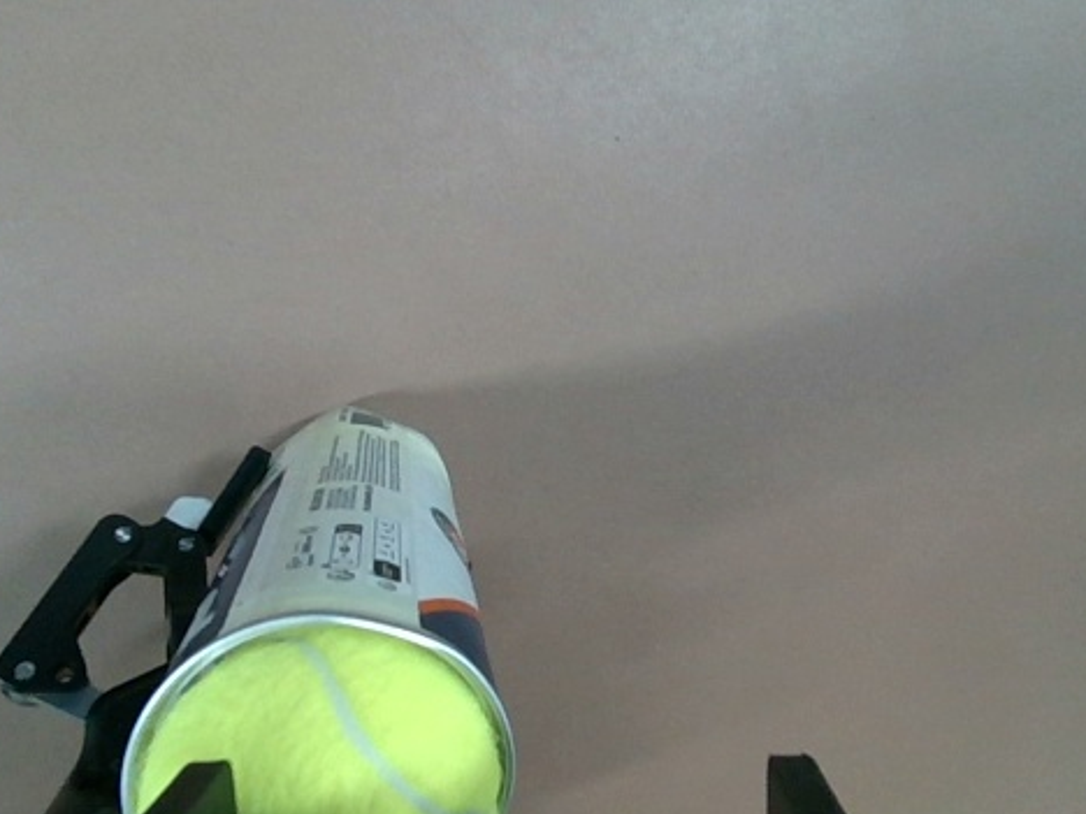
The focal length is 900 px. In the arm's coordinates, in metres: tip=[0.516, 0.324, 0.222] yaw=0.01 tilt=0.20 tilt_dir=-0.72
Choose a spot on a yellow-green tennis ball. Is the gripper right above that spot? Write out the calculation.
Yellow-green tennis ball: pixel (360, 745)
Spot straight below the gripper: (500, 740)
Error right in the picture ≈ -0.025 m
Error up in the picture ≈ 0.008 m
Picture right, in the arm's axes = (cos(yaw), sin(yaw)) = (cos(0.01), sin(0.01)) = (1.000, 0.010)
Picture up, in the arm's axes = (-sin(yaw), cos(yaw)) = (-0.010, 1.000)
Move = error right × picture right + error up × picture up = -0.025 × (1.000, 0.010) + 0.008 × (-0.010, 1.000) = (-0.025, 0.008) m
Goal = tip + move = (0.516, 0.324) + (-0.025, 0.008) = (0.491, 0.332) m
Length of the move = √((-0.025)² + 0.008²) = 0.026 m
Lined up (within 0.02 m)? 0.026 ≥ 0.02, so no
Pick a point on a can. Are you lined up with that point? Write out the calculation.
Can: pixel (344, 541)
Spot straight below the gripper: (500, 740)
Error right in the picture ≈ -0.030 m
Error up in the picture ≈ 0.028 m
Picture right, in the arm's axes = (cos(yaw), sin(yaw)) = (cos(0.01), sin(0.01)) = (1.000, 0.010)
Picture up, in the arm's axes = (-sin(yaw), cos(yaw)) = (-0.010, 1.000)
Move = error right × picture right + error up × picture up = -0.030 × (1.000, 0.010) + 0.028 × (-0.010, 1.000) = (-0.030, 0.028) m
Goal = tip + move = (0.516, 0.324) + (-0.030, 0.028) = (0.486, 0.352) m
Length of the move = √((-0.030)² + 0.028²) = 0.041 m
Lined up (within 0.02 m)? 0.041 ≥ 0.02, so no
